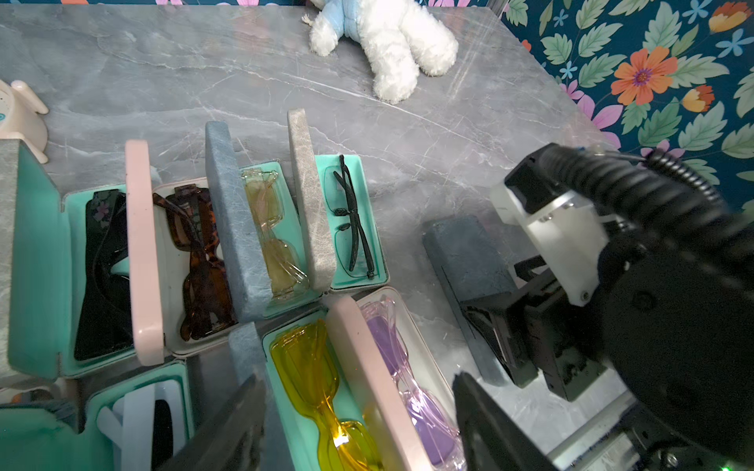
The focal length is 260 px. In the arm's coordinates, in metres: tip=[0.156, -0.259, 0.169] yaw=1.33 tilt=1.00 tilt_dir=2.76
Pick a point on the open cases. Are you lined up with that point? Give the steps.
Open cases: at (253, 228)
Spot straight below the gripper: (329, 391)
Gap right in the picture ≈ -0.072 m
Gap up in the picture ≈ 0.103 m
Picture right, in the arm's axes = (cos(yaw), sin(yaw)) = (cos(1.33), sin(1.33)) = (0.238, 0.971)
Picture up, in the arm's axes = (-sin(yaw), cos(yaw)) = (-0.971, 0.238)
Move = gap right × picture right + gap up × picture up = -0.072 × (0.238, 0.971) + 0.103 × (-0.971, 0.238) = (-0.117, -0.045) m
Goal = tip + move = (0.156, -0.259) + (-0.117, -0.045) = (0.039, -0.304) m
Distance to move = √((-0.117)² + (-0.045)²) = 0.125 m
Lined up (within 0.02 m)? 0.125 ≥ 0.02, so no
